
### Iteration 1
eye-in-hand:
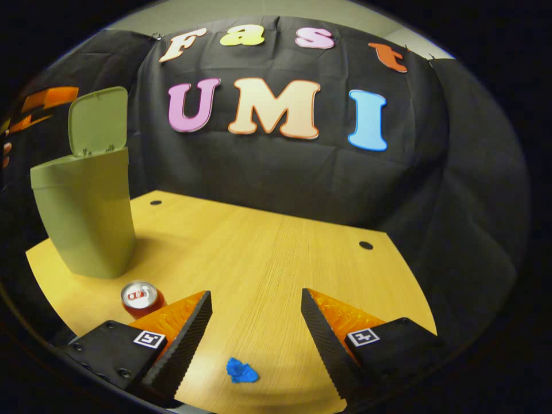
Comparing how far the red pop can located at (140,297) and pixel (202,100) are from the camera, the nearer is the red pop can located at (140,297).
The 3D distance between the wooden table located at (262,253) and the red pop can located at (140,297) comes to thirty-two centimetres.
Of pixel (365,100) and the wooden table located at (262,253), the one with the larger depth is pixel (365,100).
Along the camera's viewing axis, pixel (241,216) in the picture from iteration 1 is sixty-five centimetres out.
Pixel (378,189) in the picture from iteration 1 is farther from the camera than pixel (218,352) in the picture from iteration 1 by forty-nine centimetres.

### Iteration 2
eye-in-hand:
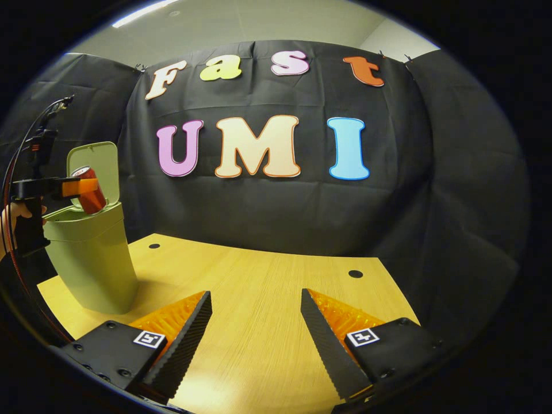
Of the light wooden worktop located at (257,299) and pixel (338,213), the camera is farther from pixel (338,213).

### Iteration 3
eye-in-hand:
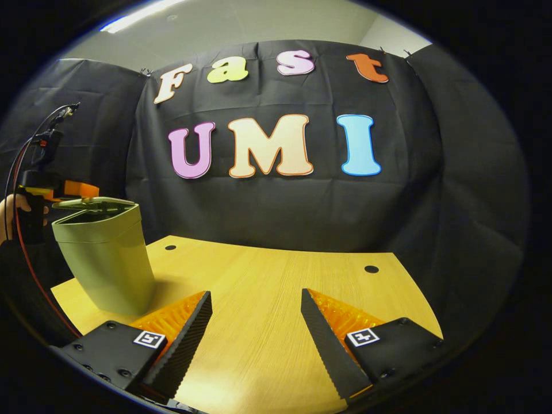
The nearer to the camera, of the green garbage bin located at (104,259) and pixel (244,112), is the green garbage bin located at (104,259).
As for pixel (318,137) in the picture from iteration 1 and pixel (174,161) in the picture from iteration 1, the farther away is pixel (174,161) in the picture from iteration 1.
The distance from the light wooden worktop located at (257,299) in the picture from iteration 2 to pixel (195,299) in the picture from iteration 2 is thirty-six centimetres.
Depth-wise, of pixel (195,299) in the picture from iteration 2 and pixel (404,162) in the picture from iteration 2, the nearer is pixel (195,299) in the picture from iteration 2.
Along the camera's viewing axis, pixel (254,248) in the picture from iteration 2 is seventy-eight centimetres out.
